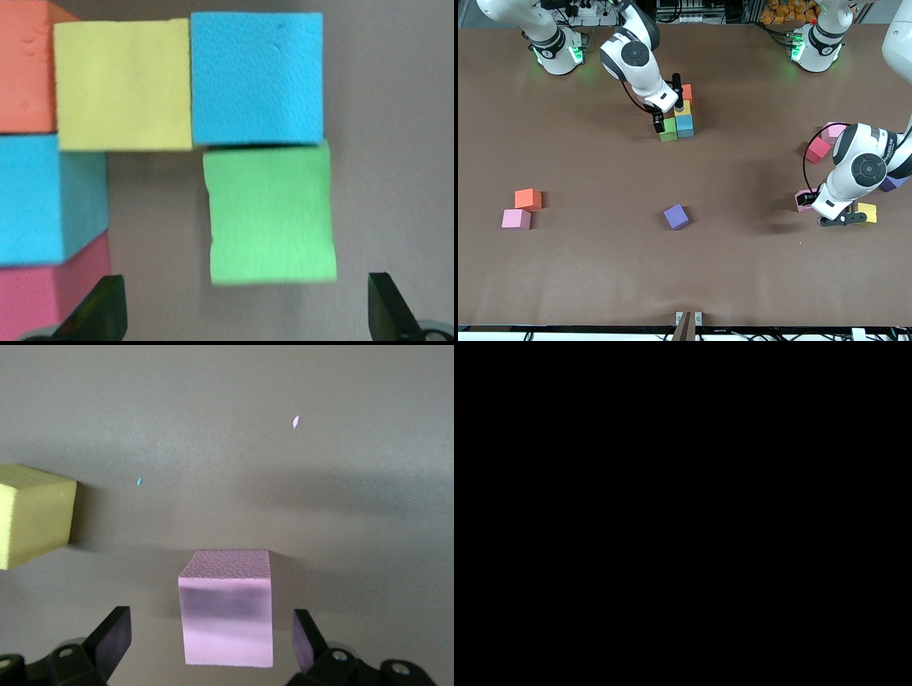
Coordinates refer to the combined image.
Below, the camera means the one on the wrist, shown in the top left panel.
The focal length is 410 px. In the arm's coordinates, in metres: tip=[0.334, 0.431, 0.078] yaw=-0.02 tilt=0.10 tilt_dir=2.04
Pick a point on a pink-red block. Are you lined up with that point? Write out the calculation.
Pink-red block: at (7, 310)
Going straight down, the gripper lands at: (254, 256)
Offset right in the image: about -0.115 m
Offset up in the image: about -0.022 m
Image right, in the arm's axes = (cos(yaw), sin(yaw)) = (cos(-0.02), sin(-0.02)) = (1.000, -0.020)
Image up, in the arm's axes = (-sin(yaw), cos(yaw)) = (0.020, 1.000)
Move = offset right * image right + offset up * image up = -0.115 * (1.000, -0.020) + (-0.022) * (0.020, 1.000) = (-0.115, -0.020) m
Goal = tip + move = (0.334, 0.431) + (-0.115, -0.020) = (0.219, 0.411) m
Length of the move = sqrt((-0.115)^2 + (-0.020)^2) = 0.117 m
Lined up (within 0.02 m)? 0.117 >= 0.02, so no
